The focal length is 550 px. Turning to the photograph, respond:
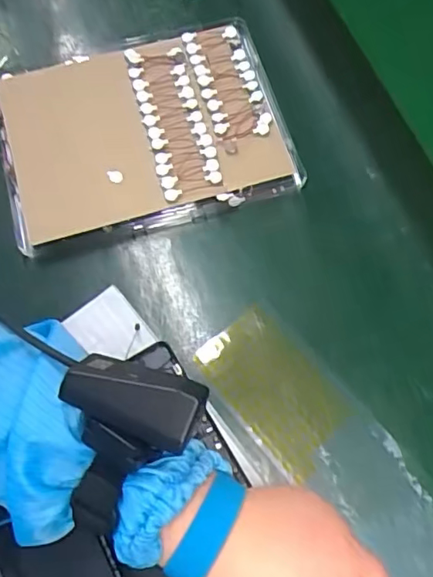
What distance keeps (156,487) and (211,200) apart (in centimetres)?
21.7

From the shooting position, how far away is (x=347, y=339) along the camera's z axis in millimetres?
391

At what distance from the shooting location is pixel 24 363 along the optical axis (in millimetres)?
306

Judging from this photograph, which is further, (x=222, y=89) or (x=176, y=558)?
(x=222, y=89)

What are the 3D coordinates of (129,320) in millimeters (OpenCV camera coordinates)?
(-61, 22, 383)

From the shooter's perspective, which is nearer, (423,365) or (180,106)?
(423,365)

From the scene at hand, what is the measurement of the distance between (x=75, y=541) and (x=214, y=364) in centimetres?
13.8

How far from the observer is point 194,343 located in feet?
1.25

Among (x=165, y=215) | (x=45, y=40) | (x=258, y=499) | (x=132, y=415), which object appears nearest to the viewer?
(x=132, y=415)

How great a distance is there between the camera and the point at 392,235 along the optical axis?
0.40 metres

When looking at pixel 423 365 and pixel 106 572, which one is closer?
pixel 106 572

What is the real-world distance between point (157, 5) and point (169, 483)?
50.9 cm

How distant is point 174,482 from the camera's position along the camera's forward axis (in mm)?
280

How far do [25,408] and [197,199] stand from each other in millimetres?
200

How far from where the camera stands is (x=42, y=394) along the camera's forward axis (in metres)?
0.29

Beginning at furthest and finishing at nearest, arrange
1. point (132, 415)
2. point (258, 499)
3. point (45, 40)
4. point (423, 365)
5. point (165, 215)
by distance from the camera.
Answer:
point (45, 40) → point (165, 215) → point (423, 365) → point (258, 499) → point (132, 415)

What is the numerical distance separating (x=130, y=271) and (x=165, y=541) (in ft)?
0.63

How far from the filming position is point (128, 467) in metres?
0.27

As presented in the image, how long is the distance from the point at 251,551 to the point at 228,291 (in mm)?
187

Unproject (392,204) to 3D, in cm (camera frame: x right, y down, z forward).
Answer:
(12.8, -6.1, 39.6)

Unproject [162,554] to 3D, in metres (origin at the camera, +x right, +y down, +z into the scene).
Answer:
(-0.028, 0.136, 0.278)

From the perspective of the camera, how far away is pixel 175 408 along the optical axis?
0.27m

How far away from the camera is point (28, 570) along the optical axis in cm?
32.0
